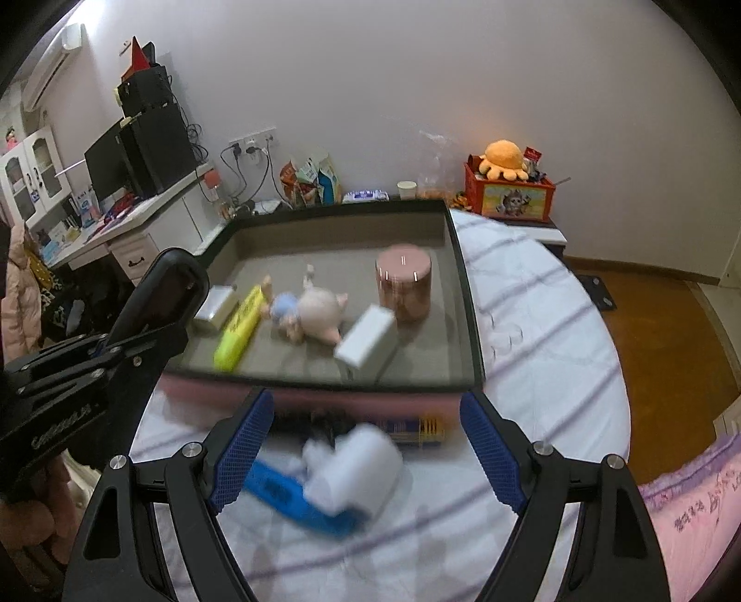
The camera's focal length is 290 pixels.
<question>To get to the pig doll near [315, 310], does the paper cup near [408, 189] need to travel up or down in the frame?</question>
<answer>down</answer>
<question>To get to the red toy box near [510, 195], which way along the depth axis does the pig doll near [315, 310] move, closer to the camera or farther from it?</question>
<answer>farther</answer>
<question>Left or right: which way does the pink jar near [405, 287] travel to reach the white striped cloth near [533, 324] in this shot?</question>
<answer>right</answer>
